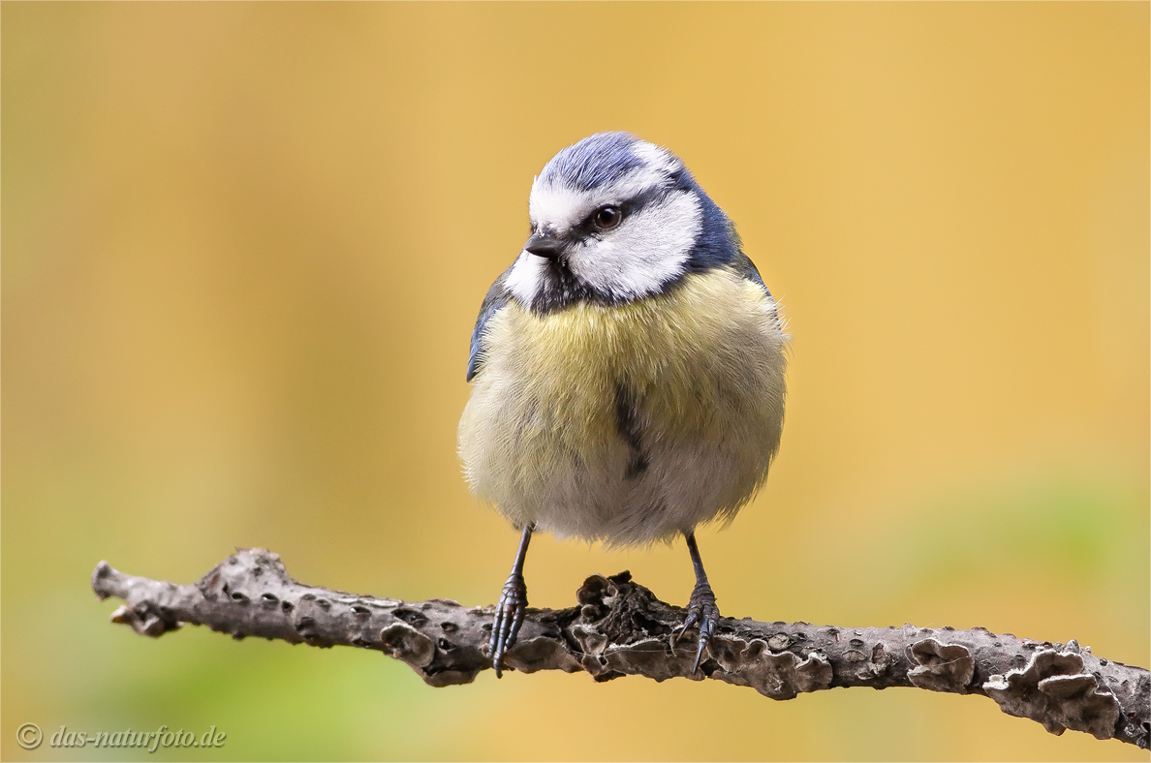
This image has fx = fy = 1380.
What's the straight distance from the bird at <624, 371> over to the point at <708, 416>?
approx. 0.6 inches
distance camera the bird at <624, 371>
approx. 8.3 inches
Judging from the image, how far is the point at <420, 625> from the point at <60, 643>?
approx. 2.5 inches
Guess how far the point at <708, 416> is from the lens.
approx. 8.4 inches
